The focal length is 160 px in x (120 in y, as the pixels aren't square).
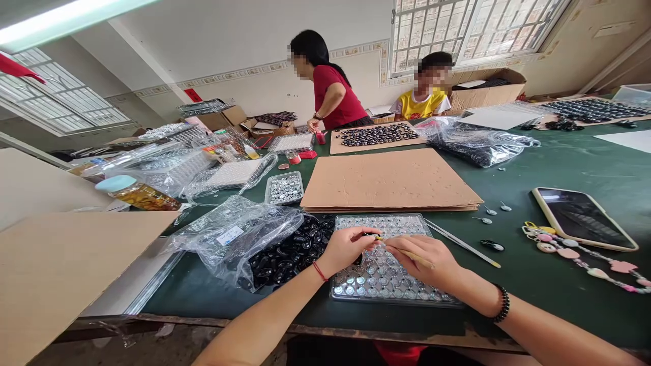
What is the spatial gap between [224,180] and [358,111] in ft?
2.780

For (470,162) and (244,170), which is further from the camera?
(244,170)

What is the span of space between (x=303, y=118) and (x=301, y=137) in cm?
147.5

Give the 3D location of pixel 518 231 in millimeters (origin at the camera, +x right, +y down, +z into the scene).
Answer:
(361, 130, 307)

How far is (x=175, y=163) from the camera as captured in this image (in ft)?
2.027

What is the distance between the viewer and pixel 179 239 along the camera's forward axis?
0.384 m

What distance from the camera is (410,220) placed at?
34.8 cm

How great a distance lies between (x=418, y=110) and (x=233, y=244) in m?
1.450

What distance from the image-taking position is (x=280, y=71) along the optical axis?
1.685 meters

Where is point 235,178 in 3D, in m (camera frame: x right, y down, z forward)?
(-0.367, -0.010, 0.604)

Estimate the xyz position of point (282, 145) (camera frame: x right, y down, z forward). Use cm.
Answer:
(-24.5, -23.0, 78.3)

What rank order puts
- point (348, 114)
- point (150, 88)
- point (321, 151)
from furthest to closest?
point (150, 88) > point (348, 114) > point (321, 151)

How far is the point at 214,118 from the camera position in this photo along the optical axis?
5.725 feet

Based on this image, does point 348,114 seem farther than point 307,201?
Yes

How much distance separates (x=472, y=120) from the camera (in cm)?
64.7

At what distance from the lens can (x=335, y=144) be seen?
0.751 meters

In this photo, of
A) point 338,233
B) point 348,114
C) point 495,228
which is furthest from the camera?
point 348,114

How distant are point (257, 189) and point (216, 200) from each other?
0.485 ft

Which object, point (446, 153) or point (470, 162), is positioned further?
point (446, 153)

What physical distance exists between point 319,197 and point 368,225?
6.41 inches

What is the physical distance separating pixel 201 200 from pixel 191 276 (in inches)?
12.85

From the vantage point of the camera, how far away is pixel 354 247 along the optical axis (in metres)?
0.235

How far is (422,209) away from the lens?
0.364 m
